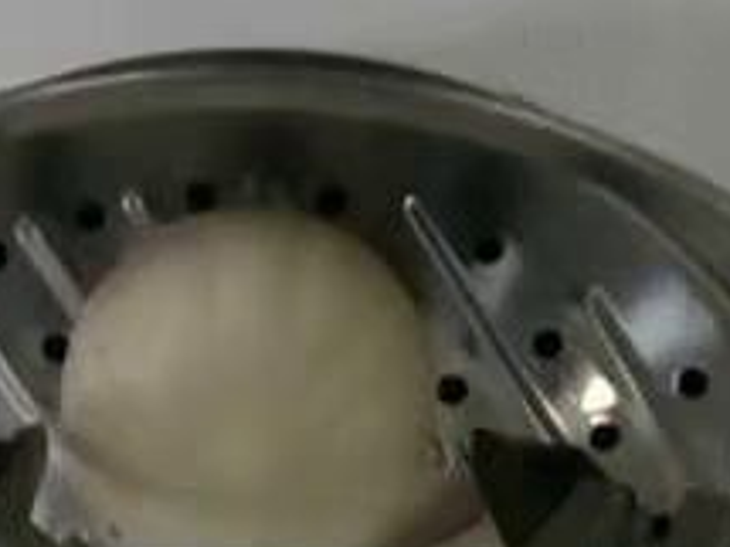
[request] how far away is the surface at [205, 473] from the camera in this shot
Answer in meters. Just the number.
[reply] 0.236
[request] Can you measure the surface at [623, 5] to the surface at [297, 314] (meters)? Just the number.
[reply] 0.207
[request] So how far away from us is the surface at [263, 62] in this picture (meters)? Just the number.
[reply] 0.170
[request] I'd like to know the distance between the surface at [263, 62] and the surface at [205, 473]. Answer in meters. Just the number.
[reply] 0.102
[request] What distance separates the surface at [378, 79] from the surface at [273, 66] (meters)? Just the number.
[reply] 0.016
